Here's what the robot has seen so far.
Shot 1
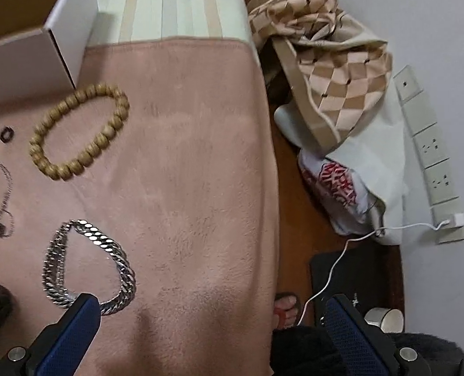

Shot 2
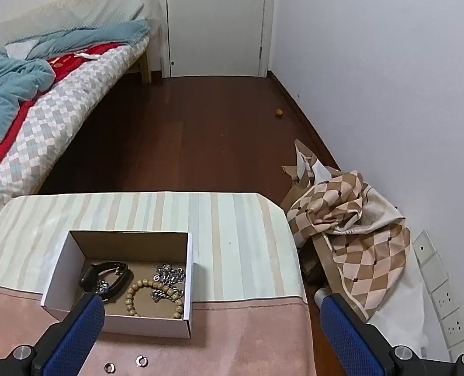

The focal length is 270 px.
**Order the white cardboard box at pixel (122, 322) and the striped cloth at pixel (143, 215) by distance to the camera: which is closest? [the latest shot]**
white cardboard box

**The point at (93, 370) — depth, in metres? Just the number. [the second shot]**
0.247

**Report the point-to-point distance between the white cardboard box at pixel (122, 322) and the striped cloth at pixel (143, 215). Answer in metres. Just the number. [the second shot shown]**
0.220

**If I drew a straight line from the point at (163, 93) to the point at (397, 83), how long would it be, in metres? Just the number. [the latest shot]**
1.682

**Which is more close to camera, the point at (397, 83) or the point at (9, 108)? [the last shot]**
point at (9, 108)

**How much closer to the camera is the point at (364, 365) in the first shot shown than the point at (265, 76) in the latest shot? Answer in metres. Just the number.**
2.300

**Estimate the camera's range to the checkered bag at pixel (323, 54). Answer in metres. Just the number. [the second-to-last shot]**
0.616

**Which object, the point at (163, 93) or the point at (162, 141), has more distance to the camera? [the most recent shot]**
point at (163, 93)

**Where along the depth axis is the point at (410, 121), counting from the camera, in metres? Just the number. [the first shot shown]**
0.575

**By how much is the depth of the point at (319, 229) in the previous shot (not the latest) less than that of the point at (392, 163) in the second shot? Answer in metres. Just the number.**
0.155

